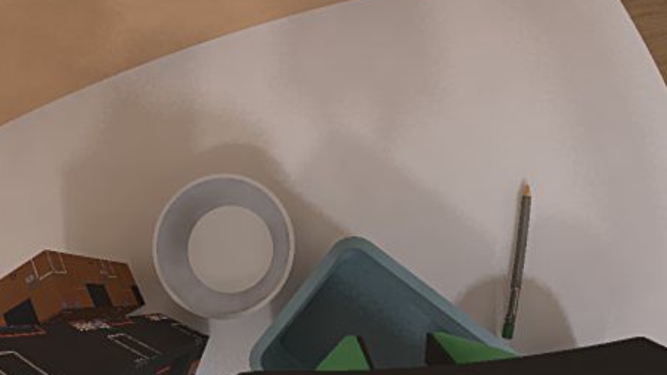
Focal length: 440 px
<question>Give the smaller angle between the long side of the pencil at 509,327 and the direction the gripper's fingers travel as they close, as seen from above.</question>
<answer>78 deg</answer>
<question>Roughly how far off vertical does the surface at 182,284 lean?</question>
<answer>30 deg</answer>
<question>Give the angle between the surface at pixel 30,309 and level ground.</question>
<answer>0 deg</answer>
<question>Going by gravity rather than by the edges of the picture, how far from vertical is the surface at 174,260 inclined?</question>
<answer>32 deg</answer>
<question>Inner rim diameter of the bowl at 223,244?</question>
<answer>8.3 centimeters</answer>
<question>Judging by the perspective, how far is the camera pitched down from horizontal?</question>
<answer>77 deg</answer>
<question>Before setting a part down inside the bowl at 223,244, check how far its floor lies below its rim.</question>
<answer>2.3 centimeters</answer>
